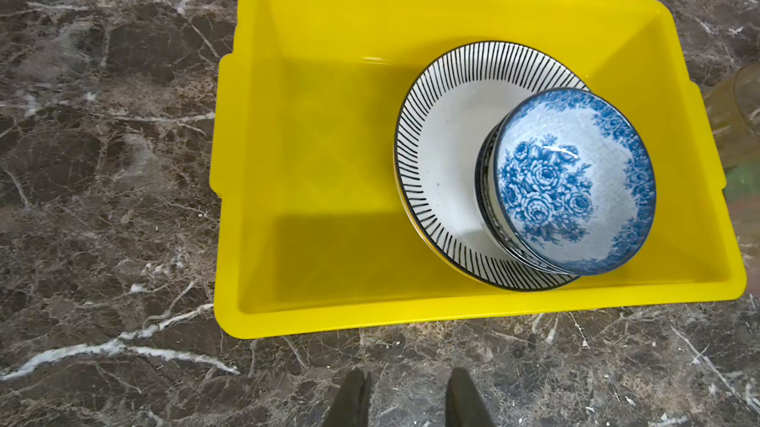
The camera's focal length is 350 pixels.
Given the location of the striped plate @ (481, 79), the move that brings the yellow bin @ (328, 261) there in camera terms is 13.4 cm right, 15.1 cm up and 2.4 cm forward.
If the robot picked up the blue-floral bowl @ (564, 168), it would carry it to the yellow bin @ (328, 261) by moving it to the left in the frame.
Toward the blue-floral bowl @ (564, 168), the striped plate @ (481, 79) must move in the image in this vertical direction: down.
